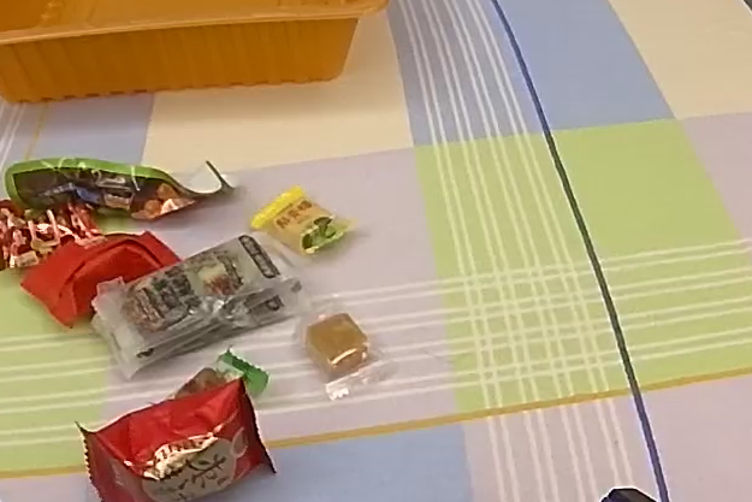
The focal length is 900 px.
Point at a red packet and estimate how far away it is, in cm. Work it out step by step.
Pixel: (181, 446)
Edges: (153, 404), (201, 500)
Span in the image = sqrt((201 - 153)^2 + (500 - 404)^2) = 107 px
True span: about 3.9 cm
Distance = focal length * true span / span in the image = 900 * 3.9 / 107 = 32.8 cm
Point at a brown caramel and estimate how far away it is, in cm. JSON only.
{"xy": [339, 344], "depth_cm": 36.7}
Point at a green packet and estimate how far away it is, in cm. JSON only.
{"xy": [108, 184], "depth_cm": 43.7}
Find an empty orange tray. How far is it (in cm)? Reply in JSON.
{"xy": [181, 68], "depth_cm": 51.0}
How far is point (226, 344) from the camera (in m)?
0.389
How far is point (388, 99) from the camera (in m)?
0.501
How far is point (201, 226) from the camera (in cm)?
44.4
